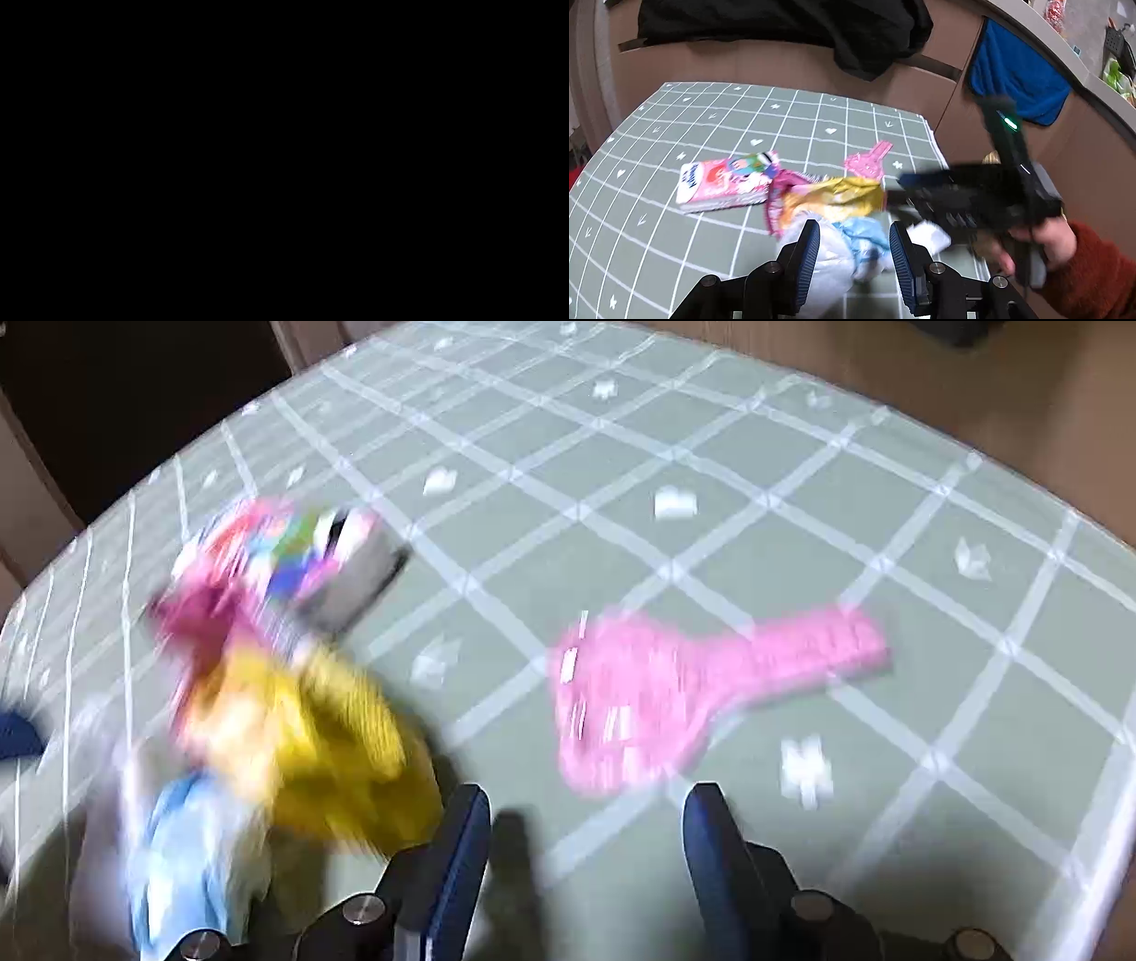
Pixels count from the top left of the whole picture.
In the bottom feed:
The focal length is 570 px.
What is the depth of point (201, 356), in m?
1.477
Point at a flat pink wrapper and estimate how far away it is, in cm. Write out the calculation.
Pixel: (682, 683)
Edge pixels: (554, 711), (840, 679)
Size in pixels = √((840 − 554)² + (711 − 679)²) = 288 px
Actual size ≈ 7.8 cm
Distance from the camera = focal length × actual size / size in pixels = 570 × 7.8 / 288 = 15.4 cm
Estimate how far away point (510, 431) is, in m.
0.255
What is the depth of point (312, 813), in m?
0.120
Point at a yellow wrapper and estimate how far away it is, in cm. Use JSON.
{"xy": [313, 739], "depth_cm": 11.5}
